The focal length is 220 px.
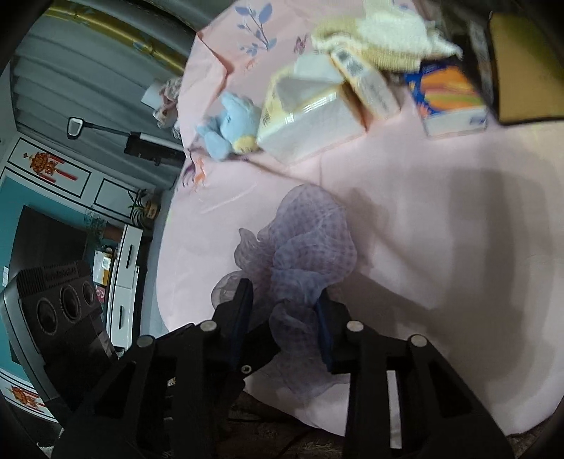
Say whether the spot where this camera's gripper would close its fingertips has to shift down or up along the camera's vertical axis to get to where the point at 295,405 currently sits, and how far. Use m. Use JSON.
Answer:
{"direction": "down", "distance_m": 0.094}

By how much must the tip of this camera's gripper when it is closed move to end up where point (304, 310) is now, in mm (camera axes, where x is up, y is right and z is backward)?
(-3, 9, 26)

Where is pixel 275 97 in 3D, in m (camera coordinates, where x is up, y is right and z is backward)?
(0.132, -0.008, -0.184)

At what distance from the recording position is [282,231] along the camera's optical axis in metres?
0.12

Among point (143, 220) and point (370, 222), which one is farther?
point (143, 220)

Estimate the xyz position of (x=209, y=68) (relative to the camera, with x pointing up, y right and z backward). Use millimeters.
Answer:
(491, -221, -488)

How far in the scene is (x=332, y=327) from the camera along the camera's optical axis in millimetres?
80

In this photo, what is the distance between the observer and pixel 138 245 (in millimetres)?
1752

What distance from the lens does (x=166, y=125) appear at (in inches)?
26.54

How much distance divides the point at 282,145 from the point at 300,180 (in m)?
0.04

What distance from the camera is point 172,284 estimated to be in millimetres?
316

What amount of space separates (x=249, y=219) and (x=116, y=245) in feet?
7.15

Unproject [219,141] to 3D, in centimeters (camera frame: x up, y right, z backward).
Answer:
(11.6, -8.3, -25.4)

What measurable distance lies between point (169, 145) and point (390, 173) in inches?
55.47

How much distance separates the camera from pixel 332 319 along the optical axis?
0.09 metres

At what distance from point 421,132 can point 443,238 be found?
0.08 metres

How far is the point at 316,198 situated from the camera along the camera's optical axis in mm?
125

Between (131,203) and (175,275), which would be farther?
(131,203)

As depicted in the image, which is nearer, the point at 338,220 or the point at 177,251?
the point at 338,220

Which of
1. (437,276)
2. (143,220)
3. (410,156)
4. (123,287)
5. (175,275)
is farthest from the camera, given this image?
(143,220)

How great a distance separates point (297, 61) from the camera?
183 mm

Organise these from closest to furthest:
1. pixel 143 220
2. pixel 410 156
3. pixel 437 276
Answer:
1. pixel 437 276
2. pixel 410 156
3. pixel 143 220

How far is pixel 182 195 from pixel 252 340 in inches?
15.18

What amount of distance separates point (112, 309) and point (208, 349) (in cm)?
215.1

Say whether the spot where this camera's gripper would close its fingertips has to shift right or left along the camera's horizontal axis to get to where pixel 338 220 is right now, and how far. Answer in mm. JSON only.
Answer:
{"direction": "right", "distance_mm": 28}

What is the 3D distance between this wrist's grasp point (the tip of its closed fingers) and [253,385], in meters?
0.11

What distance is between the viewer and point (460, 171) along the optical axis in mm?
102
